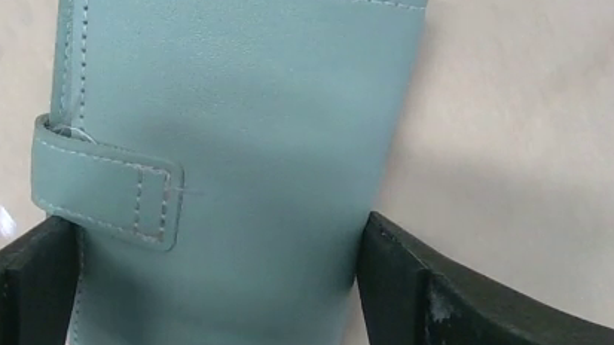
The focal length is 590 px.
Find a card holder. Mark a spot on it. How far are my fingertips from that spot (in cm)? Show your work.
Where the fingertips would meet: at (217, 226), depth ≈ 15.0 cm
Card holder: at (217, 130), depth ≈ 12.4 cm
Ahead = object depth - fingertip depth = 12.4 - 15.0 = -2.6 cm
Right of the fingertips ≈ 0.0 cm
Down from the fingertips ≈ -2.3 cm
Straight-line distance = √(ahead² + right² + down²) = √((-2.6)² + 0.0² + (-2.3)²) = 3.5 cm
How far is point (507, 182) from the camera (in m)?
0.146
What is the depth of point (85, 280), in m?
0.142
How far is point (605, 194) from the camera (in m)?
0.145
